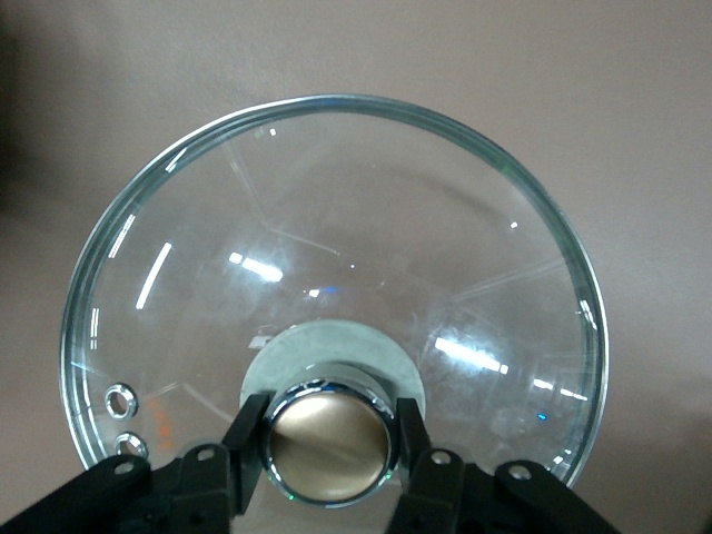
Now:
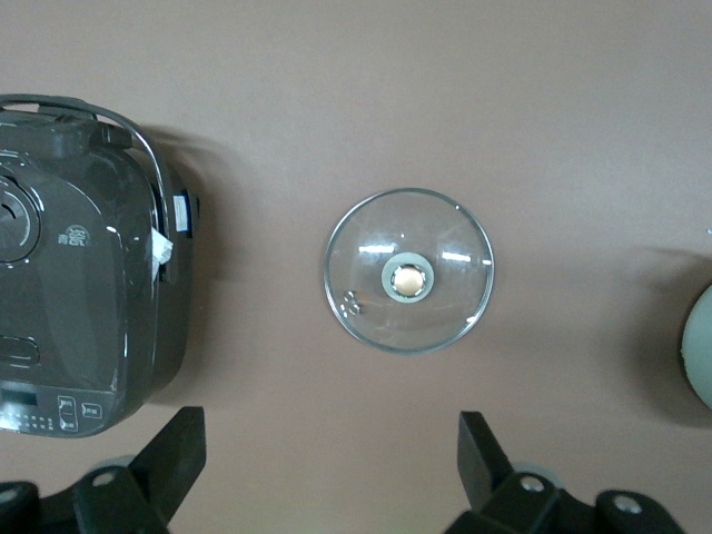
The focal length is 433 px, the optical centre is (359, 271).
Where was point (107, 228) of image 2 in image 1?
out of view
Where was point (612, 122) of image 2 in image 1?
out of view
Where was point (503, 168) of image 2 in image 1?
[560, 188]
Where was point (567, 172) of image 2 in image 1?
[655, 232]
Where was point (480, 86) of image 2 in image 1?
[578, 27]
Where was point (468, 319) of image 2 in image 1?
hidden
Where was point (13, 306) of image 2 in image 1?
out of view
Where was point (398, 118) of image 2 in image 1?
[418, 29]
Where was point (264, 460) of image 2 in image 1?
out of view
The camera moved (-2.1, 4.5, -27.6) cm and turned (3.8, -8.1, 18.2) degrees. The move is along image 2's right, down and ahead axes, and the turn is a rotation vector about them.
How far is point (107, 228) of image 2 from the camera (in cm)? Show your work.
Match in image 1: out of view, so can't triangulate
Estimated depth ≈ 42.8 cm
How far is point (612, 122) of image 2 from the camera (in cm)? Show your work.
Match in image 1: out of view, so can't triangulate
Estimated depth ≈ 57.1 cm
